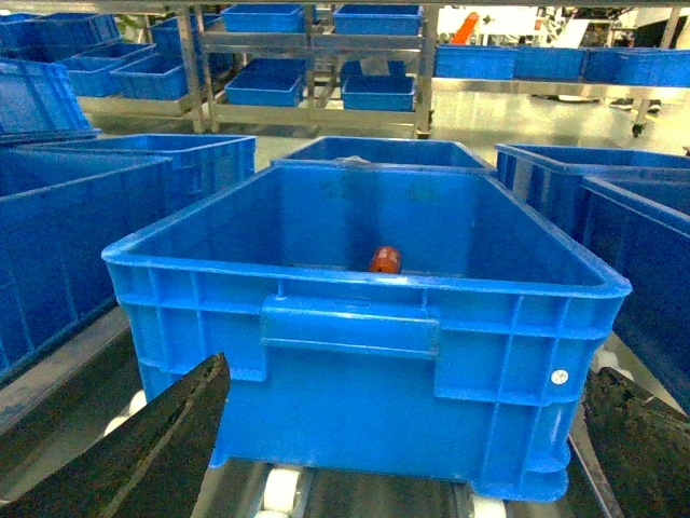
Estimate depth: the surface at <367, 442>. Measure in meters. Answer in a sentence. The distance from the camera to the surface at <367, 442> is 0.308 m.
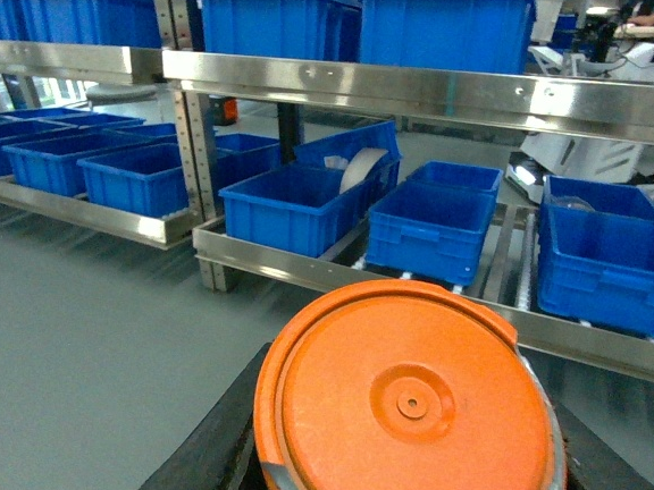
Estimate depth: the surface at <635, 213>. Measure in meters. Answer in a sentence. The distance from the camera to the surface at <635, 213> is 1.715 m.
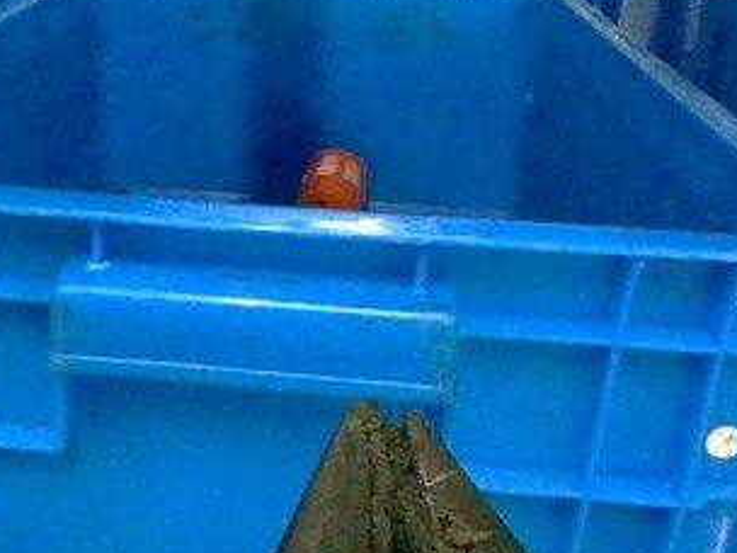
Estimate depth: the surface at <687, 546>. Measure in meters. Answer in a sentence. The distance from the camera to the surface at <687, 546> is 0.308 m.
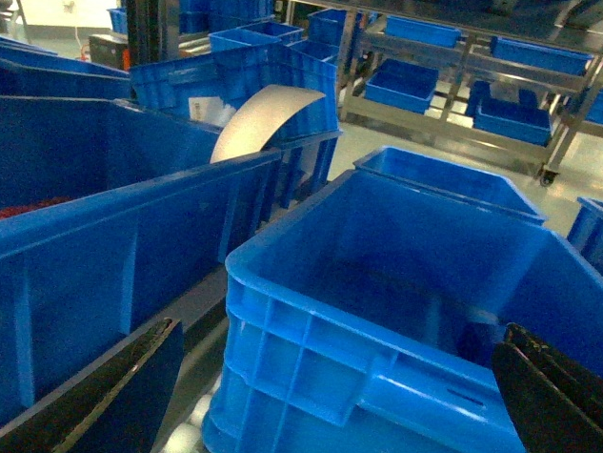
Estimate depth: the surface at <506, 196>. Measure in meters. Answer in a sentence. The distance from the camera to the surface at <506, 196> is 0.854 m.
